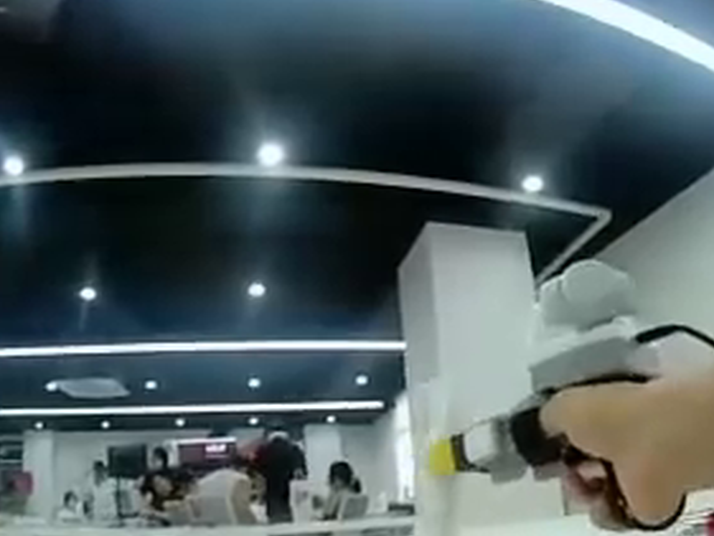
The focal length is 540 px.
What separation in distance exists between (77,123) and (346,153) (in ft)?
5.064

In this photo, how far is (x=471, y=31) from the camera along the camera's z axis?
7.468ft

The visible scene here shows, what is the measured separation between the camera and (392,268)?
13.476ft

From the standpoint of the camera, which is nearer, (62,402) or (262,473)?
(262,473)

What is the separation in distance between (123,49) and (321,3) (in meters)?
0.945

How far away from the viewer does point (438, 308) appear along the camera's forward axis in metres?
3.156

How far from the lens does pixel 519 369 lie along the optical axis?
3027 millimetres

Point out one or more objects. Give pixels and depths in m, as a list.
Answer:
- white tube (440, 519): 0.358 m

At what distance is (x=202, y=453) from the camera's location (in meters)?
4.556

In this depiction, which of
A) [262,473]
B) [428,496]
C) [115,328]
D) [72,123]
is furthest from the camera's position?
[115,328]

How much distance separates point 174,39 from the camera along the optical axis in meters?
2.247

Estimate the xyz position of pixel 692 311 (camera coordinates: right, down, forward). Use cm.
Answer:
(198.5, 18.4, 276.2)

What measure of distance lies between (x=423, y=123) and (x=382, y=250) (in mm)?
1276

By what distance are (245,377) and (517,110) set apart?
12.418 ft

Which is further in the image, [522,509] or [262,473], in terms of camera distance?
[262,473]

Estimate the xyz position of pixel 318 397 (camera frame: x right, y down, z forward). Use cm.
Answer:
(-39.9, 129.2, 532.4)

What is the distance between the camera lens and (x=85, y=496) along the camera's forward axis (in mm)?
4600

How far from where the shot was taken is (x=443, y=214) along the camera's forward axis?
3.572 metres
